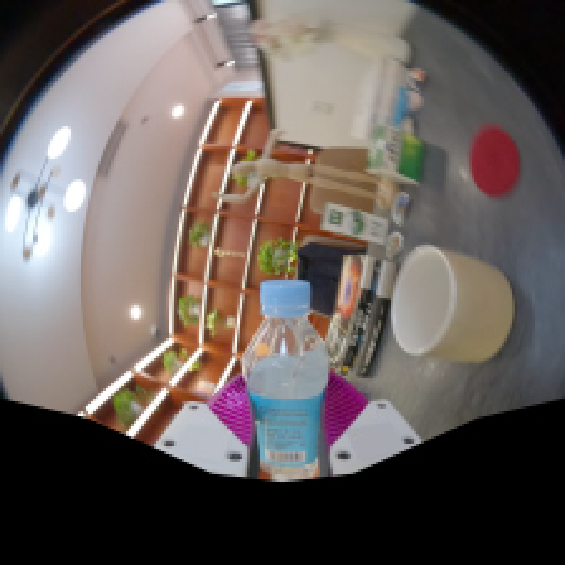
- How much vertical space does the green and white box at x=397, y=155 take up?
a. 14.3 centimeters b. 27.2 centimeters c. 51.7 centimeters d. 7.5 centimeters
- d.
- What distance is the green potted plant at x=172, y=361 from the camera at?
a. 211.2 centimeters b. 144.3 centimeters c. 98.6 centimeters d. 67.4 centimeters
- a.
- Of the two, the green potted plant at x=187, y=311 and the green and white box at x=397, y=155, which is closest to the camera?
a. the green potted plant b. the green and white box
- b.
